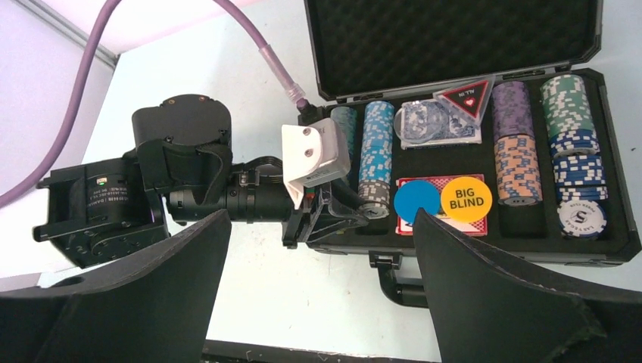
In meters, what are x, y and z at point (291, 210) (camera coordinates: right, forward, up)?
(-0.028, 0.283, -0.025)

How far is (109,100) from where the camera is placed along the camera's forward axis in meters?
0.852

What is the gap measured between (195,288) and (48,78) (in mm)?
1002

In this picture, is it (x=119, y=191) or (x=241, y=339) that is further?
(x=241, y=339)

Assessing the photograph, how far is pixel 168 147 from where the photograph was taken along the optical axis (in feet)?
0.751

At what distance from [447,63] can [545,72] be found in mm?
110

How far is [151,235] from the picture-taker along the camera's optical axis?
0.853ft

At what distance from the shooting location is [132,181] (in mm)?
262

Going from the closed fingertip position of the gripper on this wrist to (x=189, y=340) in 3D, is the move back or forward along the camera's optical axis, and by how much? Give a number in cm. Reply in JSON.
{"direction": "back", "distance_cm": 4.4}

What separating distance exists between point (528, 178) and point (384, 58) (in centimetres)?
24.0

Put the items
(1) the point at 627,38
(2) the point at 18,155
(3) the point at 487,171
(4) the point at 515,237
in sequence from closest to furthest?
(4) the point at 515,237 → (3) the point at 487,171 → (1) the point at 627,38 → (2) the point at 18,155

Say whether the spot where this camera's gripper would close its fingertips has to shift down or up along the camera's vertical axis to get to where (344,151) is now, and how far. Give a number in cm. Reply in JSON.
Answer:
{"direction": "up", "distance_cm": 4.0}

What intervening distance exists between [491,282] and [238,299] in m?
0.461

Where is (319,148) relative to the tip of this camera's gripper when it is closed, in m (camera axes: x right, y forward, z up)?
(-0.002, 0.093, 0.041)

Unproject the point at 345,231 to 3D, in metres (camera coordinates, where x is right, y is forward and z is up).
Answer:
(0.026, 0.396, -0.060)

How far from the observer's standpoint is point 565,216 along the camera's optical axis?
31.9 cm

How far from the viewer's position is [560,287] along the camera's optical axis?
0.067 m

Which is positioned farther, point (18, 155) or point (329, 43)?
point (18, 155)

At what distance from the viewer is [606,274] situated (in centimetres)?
32.4

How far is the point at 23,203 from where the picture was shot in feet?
0.793

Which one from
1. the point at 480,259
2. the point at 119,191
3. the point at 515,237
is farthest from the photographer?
the point at 515,237

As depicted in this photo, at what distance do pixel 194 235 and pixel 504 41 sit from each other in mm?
426

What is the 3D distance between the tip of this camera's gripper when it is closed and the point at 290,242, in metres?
0.192

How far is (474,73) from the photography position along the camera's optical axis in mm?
409

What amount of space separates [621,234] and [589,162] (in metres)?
0.069

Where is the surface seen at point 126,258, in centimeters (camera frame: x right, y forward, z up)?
(-5.5, 9.0, -2.1)

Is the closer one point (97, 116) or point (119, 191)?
point (119, 191)
